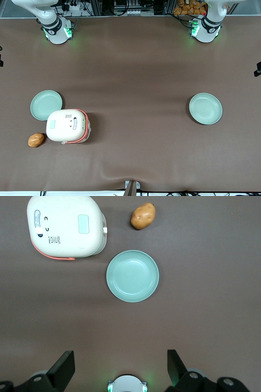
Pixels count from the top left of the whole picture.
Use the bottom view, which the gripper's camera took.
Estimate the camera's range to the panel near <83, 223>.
I'd estimate 393 mm.
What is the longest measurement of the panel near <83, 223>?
Probably 45 mm.
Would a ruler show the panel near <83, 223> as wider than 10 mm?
yes
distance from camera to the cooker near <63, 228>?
I'd estimate 395 mm.
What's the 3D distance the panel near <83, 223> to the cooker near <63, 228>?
Looks like 53 mm.
